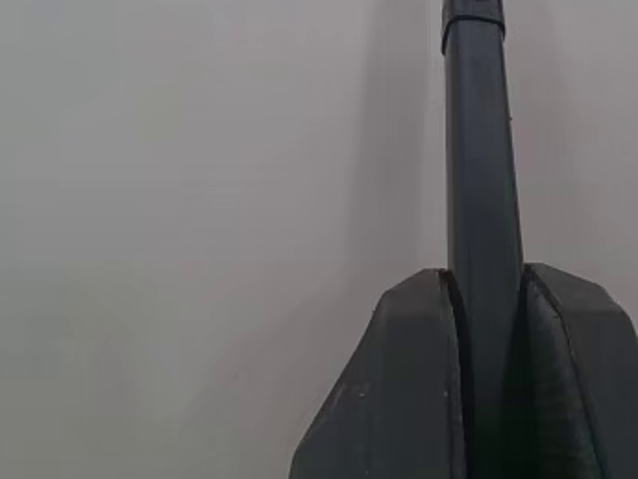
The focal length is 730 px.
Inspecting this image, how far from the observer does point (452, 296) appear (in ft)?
0.283

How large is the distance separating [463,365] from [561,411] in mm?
17

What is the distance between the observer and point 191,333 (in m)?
0.118

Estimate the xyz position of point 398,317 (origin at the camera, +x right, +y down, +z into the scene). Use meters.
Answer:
(0.008, 0.008, 0.076)

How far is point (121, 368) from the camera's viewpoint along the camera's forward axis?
115 millimetres

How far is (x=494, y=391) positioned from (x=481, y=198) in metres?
0.026

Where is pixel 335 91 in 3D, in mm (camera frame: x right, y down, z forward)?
(4, -30, 149)

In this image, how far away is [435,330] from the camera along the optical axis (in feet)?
0.240

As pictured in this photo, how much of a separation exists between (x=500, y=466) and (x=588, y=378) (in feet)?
0.053

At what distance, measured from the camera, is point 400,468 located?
0.060 m

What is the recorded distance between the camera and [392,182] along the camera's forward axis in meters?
0.136

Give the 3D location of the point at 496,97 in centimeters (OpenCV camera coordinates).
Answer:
(2.6, -2.1, 10.5)

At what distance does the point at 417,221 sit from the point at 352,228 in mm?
12

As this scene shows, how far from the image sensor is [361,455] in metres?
0.063

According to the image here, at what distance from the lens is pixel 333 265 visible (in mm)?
126

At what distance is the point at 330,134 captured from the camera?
14.3cm

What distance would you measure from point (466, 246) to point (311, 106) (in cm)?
6.6
